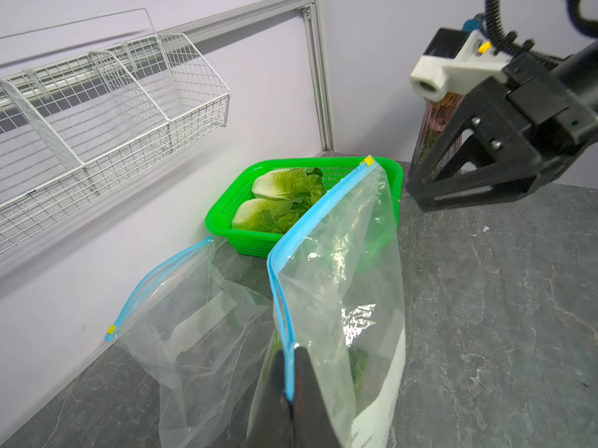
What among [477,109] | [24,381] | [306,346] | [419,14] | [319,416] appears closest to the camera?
[319,416]

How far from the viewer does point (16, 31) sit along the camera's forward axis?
0.916 ft

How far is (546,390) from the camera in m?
0.305

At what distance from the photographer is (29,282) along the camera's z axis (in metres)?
0.382

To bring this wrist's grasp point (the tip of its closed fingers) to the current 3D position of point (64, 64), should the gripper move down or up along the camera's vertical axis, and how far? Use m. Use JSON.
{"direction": "up", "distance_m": 0.251}

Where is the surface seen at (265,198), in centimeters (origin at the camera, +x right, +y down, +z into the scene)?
(-7.7, -5.6, 57.5)

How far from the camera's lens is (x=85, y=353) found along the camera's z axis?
46.5cm

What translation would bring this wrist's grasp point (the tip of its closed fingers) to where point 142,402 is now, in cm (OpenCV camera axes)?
(-23.4, 20.4, 27.7)

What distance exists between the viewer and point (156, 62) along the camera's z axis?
40.7 cm

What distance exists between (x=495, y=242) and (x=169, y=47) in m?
0.642

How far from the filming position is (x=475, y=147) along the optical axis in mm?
180

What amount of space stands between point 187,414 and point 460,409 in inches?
13.77

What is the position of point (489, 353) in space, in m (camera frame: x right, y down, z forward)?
(0.244, 0.157, 0.340)

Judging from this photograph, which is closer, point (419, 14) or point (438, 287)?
point (438, 287)

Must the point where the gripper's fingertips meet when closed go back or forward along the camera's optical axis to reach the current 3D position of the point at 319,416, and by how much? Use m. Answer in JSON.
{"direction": "back", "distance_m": 0.031}

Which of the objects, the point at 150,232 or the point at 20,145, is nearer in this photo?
the point at 20,145

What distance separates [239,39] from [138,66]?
251 millimetres

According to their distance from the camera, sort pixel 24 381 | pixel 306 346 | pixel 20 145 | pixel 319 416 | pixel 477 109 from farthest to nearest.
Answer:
1. pixel 24 381
2. pixel 20 145
3. pixel 477 109
4. pixel 306 346
5. pixel 319 416

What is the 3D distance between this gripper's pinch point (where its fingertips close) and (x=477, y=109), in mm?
184

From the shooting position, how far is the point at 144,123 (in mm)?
435

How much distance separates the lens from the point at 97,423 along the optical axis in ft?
1.183

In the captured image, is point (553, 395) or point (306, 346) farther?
point (553, 395)

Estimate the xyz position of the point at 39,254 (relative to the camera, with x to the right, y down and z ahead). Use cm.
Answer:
(-41.8, 4.6, 38.3)

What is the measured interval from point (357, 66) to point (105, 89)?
60.1cm

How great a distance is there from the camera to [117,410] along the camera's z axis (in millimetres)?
369

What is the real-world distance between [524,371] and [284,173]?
481 millimetres

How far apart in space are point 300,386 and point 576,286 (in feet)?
1.648
